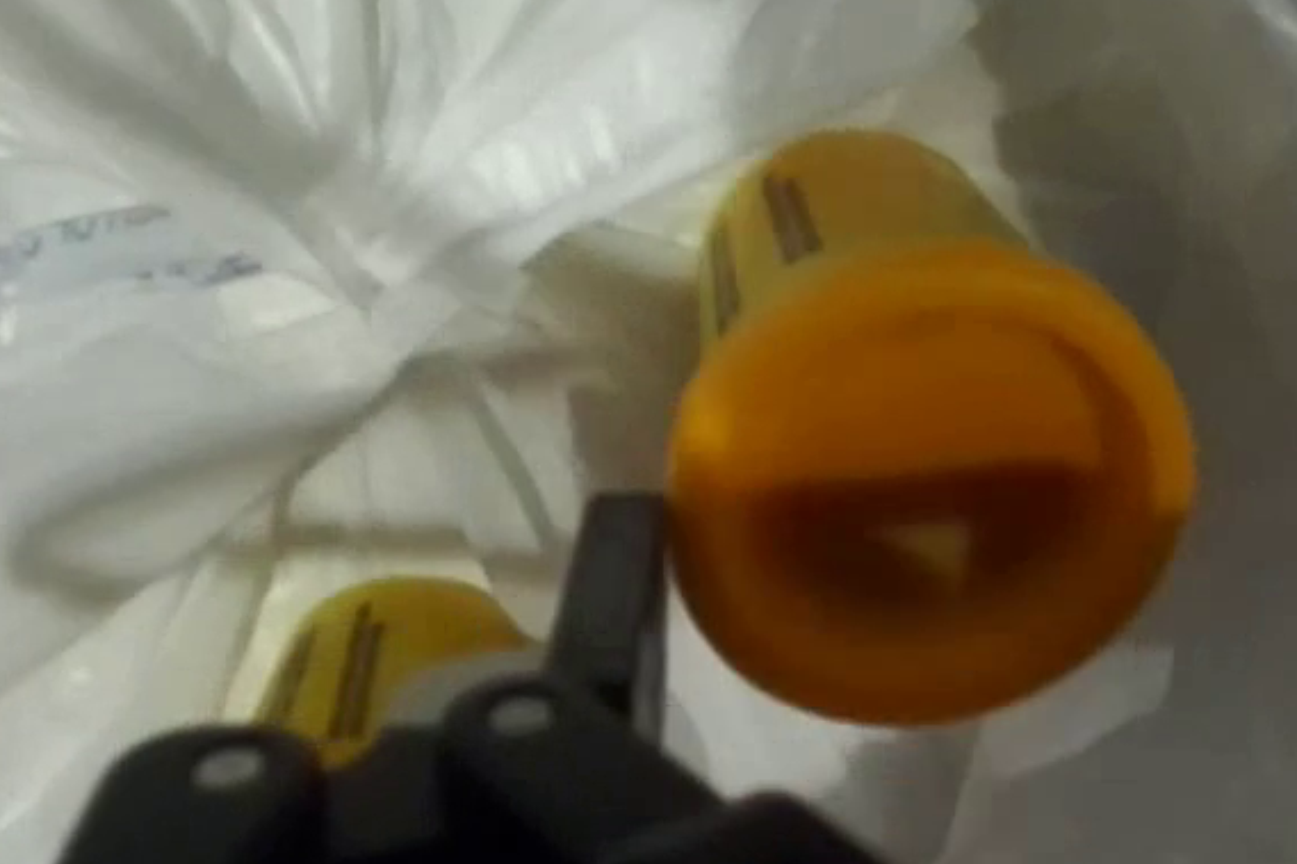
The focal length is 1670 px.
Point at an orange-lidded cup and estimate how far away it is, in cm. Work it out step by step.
Location: (933, 486)
Endpoints: (720, 655), (1054, 260)
Apparent size = √((1054 − 720)² + (655 − 260)²) = 517 px
True size ≈ 4.8 cm
Distance = focal length × true size / apparent size = 1670 × 4.8 / 517 = 15.5 cm
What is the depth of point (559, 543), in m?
0.214
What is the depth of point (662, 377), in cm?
20.3
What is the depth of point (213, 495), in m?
0.203
